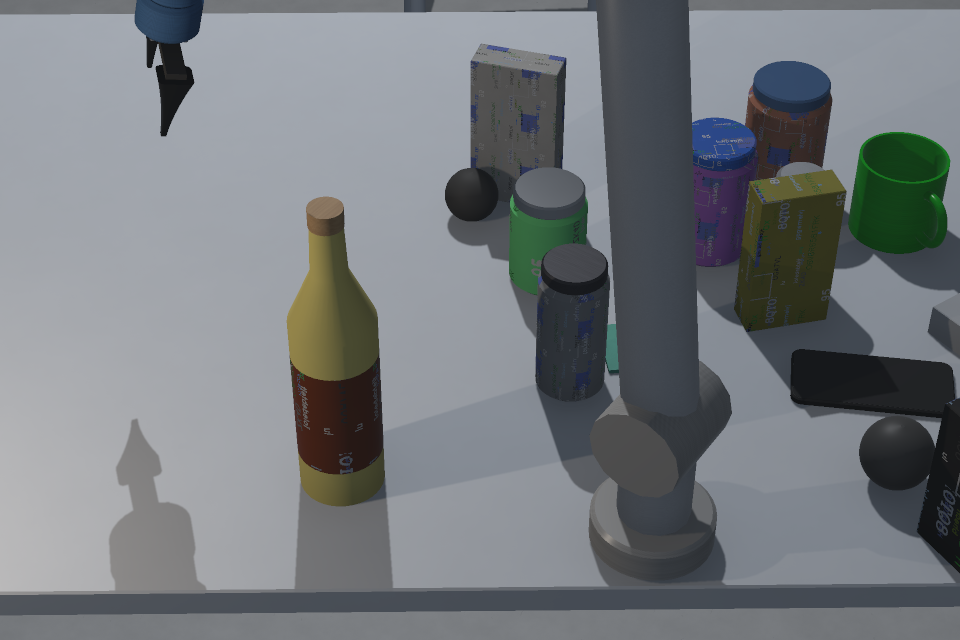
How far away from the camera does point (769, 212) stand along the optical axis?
1.709 meters

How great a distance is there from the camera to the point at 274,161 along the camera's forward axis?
6.637 feet

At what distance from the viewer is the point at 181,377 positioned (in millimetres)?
1752

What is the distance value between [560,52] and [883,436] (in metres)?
0.771

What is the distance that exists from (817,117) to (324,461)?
0.648 m

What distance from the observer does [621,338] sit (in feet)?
4.719

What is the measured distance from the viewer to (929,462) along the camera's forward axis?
160.4 cm

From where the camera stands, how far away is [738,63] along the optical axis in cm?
217.7

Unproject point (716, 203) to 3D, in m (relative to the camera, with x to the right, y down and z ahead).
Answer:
(0.235, -0.116, 1.822)

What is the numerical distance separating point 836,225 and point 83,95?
0.901m

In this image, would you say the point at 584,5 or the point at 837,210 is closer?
the point at 837,210

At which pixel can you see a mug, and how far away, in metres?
[896,203], 1.859 metres

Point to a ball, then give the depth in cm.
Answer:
(471, 194), 190.0 cm

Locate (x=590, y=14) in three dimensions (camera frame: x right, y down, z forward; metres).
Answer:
(0.136, -0.377, 2.262)

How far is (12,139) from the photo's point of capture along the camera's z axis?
2.055 metres

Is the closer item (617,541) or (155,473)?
(617,541)

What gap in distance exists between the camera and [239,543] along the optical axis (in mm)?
1588

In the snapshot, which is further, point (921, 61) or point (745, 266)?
point (921, 61)

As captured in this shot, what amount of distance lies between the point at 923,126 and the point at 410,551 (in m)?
0.859
